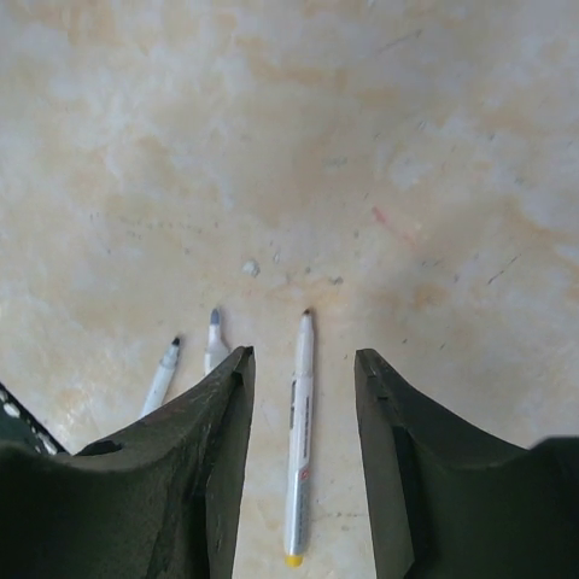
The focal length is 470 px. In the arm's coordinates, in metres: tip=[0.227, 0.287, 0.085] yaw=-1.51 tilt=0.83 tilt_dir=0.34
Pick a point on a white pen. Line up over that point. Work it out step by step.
White pen: at (296, 525)
Going straight down, the gripper lands at: (353, 324)
Error right in the picture ≈ -0.029 m
Error up in the picture ≈ -0.106 m
Picture right, in the arm's axes = (cos(yaw), sin(yaw)) = (cos(-1.51), sin(-1.51)) = (0.061, -0.998)
Picture up, in the arm's axes = (-sin(yaw), cos(yaw)) = (0.998, 0.061)
Move = error right × picture right + error up × picture up = -0.029 × (0.061, -0.998) + (-0.106) × (0.998, 0.061) = (-0.108, 0.022) m
Target = tip + move = (0.227, 0.287) + (-0.108, 0.022) = (0.119, 0.309) m
Distance to move = √((-0.108)² + 0.022²) = 0.110 m
Lined up before the move (within 0.02 m)? 0.110 ≥ 0.02, so no
